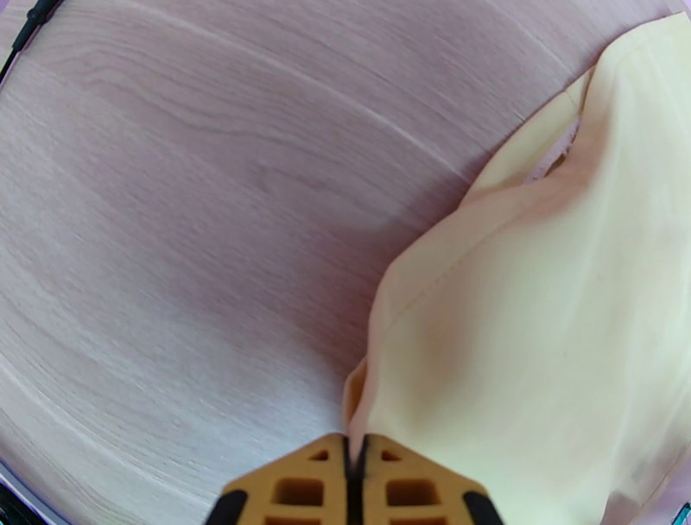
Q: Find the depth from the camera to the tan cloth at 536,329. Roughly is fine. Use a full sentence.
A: The camera sees the tan cloth at 536,329 at a depth of 14 cm.
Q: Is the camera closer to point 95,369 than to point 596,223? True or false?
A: True
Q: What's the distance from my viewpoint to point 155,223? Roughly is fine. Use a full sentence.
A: The z-distance from the camera to point 155,223 is 12 cm.
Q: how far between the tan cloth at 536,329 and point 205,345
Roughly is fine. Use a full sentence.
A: The actual distance between the tan cloth at 536,329 and point 205,345 is close to 13 cm.
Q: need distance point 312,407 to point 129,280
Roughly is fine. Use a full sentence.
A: A string stretched from point 312,407 to point 129,280 would measure 9 cm.
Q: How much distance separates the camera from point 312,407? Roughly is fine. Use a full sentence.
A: Looking through the camera, point 312,407 is about 13 cm away.
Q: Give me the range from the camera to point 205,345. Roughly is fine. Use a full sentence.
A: As far as I can tell, point 205,345 is 12 cm from the camera.
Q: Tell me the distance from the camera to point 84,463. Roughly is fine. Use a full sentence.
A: The camera sees point 84,463 at a depth of 12 cm.
